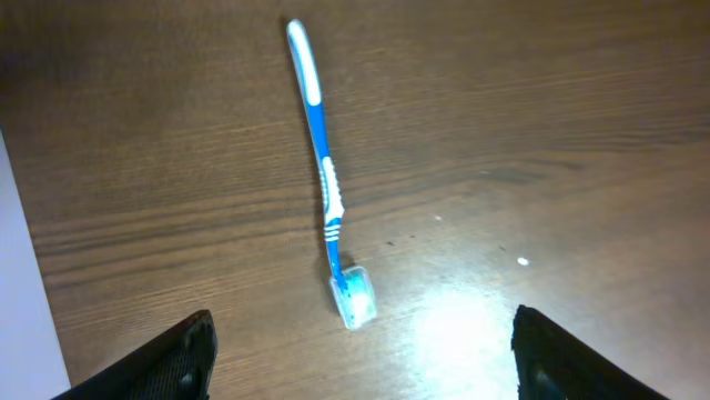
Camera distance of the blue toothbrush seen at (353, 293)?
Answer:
225 mm
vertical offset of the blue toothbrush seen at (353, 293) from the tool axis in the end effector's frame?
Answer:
down by 76 mm
